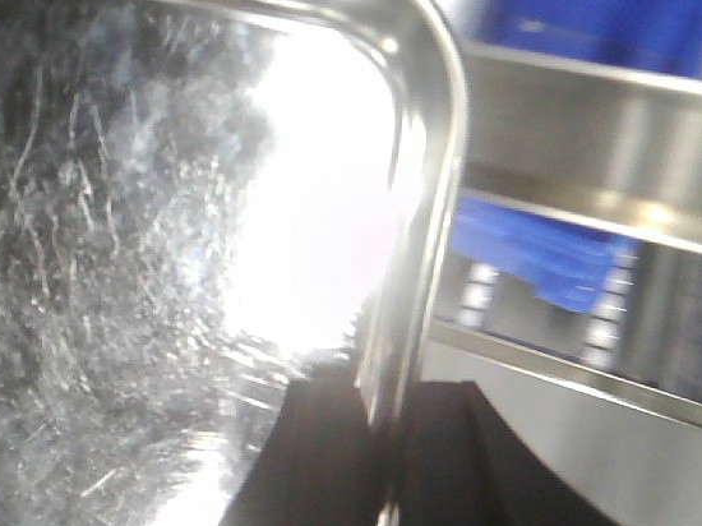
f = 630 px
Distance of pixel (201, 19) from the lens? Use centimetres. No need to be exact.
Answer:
15 centimetres
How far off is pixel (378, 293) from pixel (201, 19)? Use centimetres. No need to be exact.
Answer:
8 centimetres
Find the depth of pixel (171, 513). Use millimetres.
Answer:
154 millimetres
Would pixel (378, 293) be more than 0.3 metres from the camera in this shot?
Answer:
no
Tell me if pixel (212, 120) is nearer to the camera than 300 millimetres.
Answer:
yes
